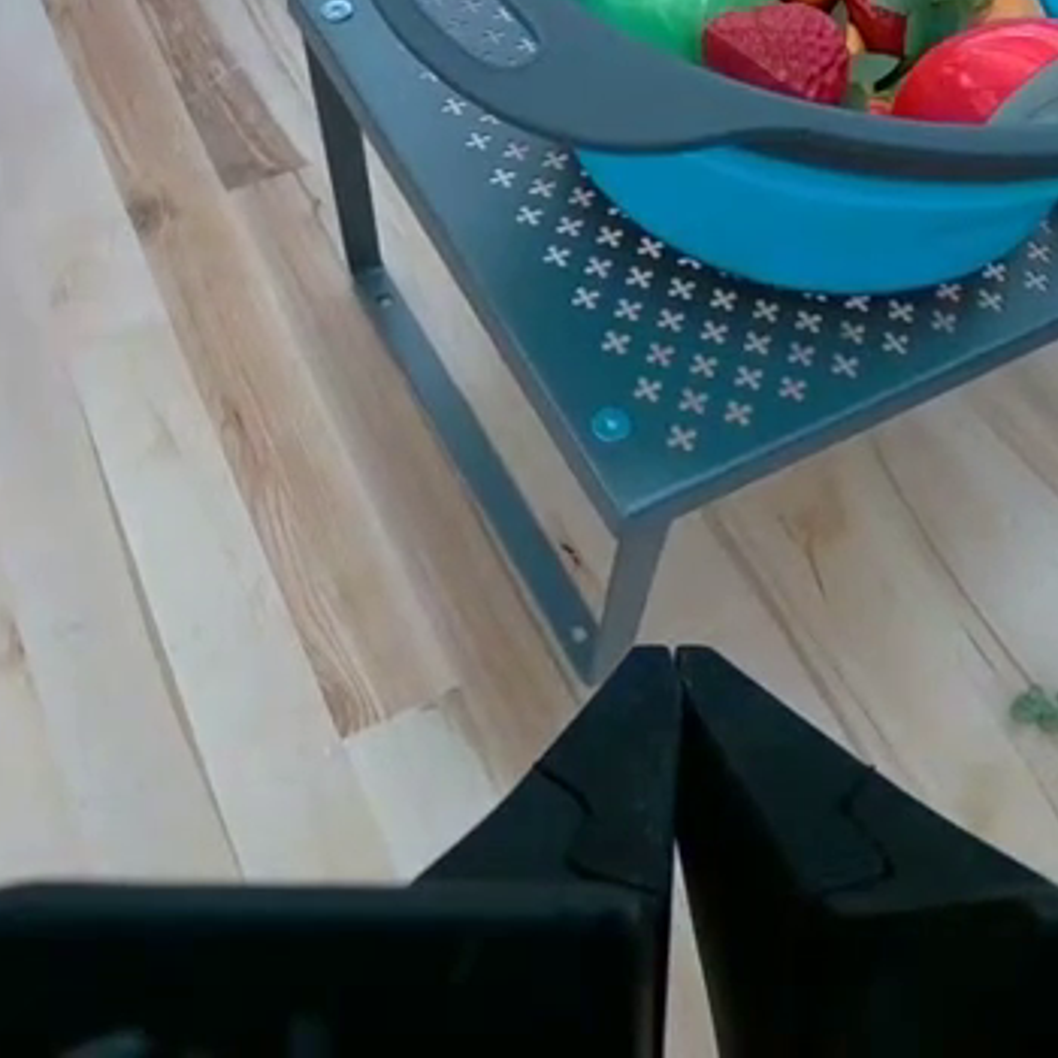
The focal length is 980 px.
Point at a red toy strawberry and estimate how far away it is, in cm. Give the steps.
Location: (772, 46)
Edge pixels: (708, 27), (849, 63)
Size in pixels = sqrt((849 - 708)^2 + (63 - 27)^2) = 146 px
Real size ≈ 3.4 cm
Distance = focal length * real size / size in pixels = 980 * 3.4 / 146 = 22.8 cm
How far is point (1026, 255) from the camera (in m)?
0.27
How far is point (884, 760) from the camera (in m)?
0.34
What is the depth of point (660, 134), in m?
0.17
